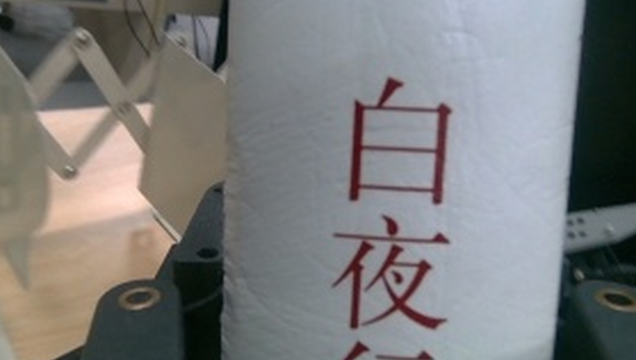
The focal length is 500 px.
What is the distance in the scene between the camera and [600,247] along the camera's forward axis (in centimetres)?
36.1

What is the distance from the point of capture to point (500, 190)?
0.063m

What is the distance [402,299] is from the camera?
6.4cm

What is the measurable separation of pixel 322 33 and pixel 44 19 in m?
2.311

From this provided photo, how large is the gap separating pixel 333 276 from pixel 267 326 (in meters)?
0.012

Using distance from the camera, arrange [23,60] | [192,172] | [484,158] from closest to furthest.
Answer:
[484,158], [192,172], [23,60]

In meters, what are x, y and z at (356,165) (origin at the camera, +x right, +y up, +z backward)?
(0.005, 0.002, -0.062)

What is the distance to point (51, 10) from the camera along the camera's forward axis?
2069mm

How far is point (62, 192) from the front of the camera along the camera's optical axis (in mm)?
393

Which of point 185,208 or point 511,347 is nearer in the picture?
point 511,347

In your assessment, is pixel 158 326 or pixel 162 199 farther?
pixel 162 199

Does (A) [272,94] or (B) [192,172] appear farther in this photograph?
(B) [192,172]

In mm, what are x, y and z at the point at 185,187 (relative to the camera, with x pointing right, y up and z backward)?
(-97, -6, -356)

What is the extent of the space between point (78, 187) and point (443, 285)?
0.404m

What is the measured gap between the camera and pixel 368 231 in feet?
0.207

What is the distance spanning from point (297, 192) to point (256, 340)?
0.070 feet

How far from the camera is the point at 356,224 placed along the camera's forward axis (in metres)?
0.063

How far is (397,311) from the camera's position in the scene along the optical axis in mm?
64

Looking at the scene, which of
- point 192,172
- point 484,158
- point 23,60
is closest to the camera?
point 484,158

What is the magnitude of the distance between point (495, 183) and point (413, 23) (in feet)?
0.073

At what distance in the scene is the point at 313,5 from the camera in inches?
2.40

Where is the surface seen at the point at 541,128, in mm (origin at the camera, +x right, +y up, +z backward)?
(28, 6, -64)

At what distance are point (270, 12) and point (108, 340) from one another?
4.8 centimetres
